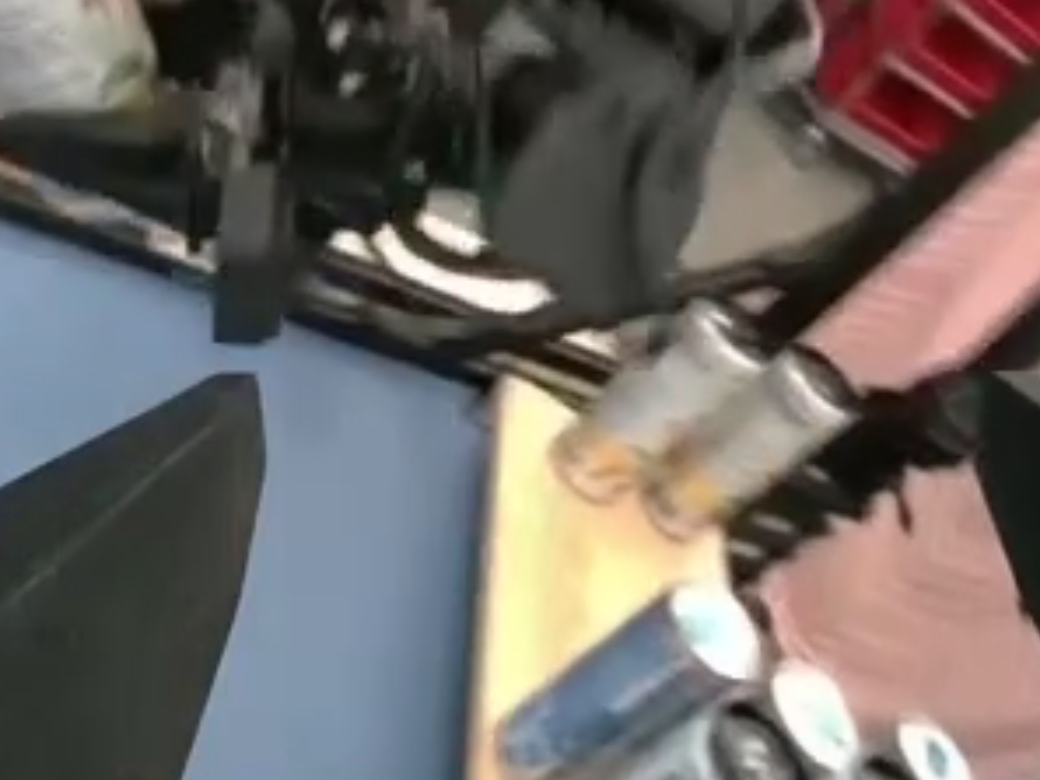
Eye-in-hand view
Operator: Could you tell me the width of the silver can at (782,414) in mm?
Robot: About 57 mm
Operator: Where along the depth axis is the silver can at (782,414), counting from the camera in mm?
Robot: About 660 mm
